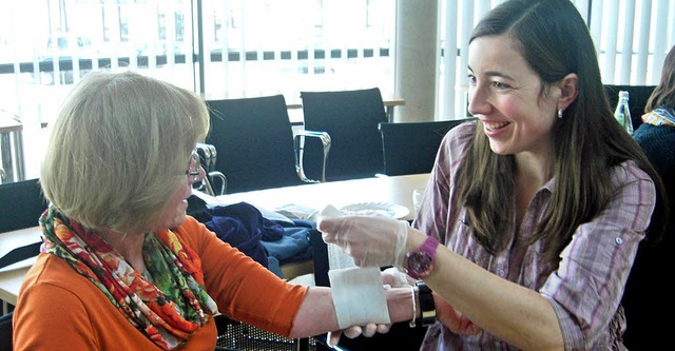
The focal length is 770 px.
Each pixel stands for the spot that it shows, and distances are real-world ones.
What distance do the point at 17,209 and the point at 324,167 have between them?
2.27 metres

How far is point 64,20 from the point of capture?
5051mm

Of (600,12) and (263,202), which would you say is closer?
(263,202)

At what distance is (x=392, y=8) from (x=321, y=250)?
4.32m

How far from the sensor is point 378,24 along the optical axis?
6.16 meters

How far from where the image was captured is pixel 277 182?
4172 millimetres

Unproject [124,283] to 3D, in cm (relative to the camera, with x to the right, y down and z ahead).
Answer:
(-38, 19, 138)

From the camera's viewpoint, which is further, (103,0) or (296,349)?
(103,0)

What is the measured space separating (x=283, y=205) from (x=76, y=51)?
2993mm

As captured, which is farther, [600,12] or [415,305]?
[600,12]

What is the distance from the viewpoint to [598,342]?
1.64 metres

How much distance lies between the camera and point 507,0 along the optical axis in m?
1.75

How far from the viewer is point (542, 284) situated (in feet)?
5.57

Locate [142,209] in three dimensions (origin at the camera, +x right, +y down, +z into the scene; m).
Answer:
(-0.35, 0.06, 1.38)

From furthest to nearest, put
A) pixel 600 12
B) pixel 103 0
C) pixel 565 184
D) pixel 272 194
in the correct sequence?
1. pixel 600 12
2. pixel 103 0
3. pixel 272 194
4. pixel 565 184

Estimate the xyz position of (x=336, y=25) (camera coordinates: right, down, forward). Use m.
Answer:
(0.00, -1.17, 5.99)

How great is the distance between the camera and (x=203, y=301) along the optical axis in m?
1.55

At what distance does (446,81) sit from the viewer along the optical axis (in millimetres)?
6371

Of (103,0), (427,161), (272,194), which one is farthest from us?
(103,0)

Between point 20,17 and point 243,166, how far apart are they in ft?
6.56

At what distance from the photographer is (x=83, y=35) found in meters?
5.14

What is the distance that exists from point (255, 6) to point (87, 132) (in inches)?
177

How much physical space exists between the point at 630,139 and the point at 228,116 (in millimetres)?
2575
